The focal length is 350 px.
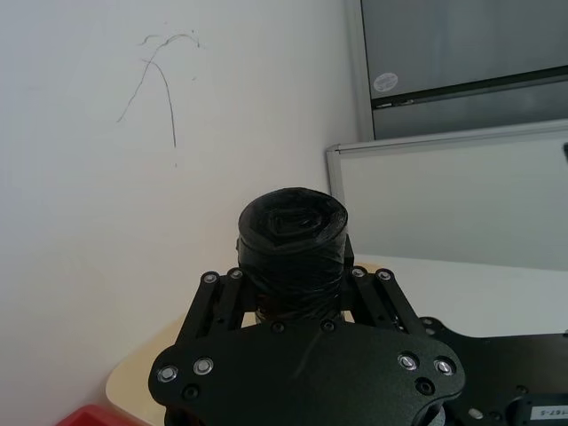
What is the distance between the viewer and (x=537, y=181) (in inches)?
28.17

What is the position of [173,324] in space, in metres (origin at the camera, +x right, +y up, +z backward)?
(-0.153, -0.154, -0.487)

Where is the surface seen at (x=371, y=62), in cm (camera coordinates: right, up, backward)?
(28.5, 49.2, -112.4)

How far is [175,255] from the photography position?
0.482 meters

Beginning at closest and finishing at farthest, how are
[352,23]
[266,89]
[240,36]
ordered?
[240,36] < [266,89] < [352,23]

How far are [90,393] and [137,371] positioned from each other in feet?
0.177

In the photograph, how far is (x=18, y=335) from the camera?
12.49 inches

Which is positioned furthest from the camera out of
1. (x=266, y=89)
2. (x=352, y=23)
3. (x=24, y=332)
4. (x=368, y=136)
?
(x=368, y=136)

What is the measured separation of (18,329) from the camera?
0.317 metres

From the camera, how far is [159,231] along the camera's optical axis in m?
0.453

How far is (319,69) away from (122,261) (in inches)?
25.10

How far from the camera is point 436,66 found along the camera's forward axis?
105.0 cm

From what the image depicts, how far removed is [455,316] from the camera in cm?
59.0

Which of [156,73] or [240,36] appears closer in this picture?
[156,73]

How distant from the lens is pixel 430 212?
82.3 centimetres

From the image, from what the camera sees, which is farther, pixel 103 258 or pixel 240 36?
pixel 240 36

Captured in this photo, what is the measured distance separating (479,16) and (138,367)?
117.1 centimetres

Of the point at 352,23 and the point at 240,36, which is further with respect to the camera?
the point at 352,23

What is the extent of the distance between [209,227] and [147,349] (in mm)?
184

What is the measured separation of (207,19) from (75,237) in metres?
0.333

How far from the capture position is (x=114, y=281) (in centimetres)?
40.7

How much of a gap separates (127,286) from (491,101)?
108.4cm

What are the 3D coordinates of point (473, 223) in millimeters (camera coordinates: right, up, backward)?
(432, -20, -788)
